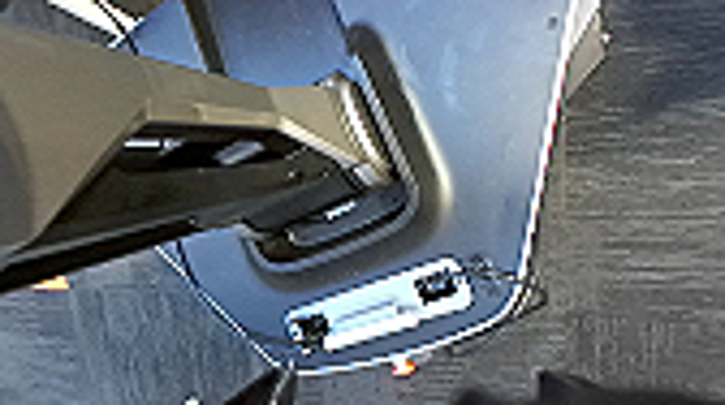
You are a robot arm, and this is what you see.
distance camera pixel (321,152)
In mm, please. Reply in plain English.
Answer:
Pixel (321,152) is at a depth of 313 millimetres.
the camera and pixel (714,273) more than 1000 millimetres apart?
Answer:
no
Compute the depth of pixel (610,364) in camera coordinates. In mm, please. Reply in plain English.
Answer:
The depth of pixel (610,364) is 646 millimetres.
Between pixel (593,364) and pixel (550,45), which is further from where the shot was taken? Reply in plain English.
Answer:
Between pixel (550,45) and pixel (593,364), the greater distance from the camera belongs to pixel (593,364).
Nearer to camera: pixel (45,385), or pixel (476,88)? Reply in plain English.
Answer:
Of pixel (476,88) and pixel (45,385), the one nearer the lens is pixel (476,88).
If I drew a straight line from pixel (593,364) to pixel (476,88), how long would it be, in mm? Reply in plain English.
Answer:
The vector from pixel (593,364) to pixel (476,88) has a length of 565 millimetres.
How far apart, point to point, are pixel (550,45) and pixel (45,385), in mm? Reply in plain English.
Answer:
Between pixel (550,45) and pixel (45,385), the distance is 1524 millimetres.
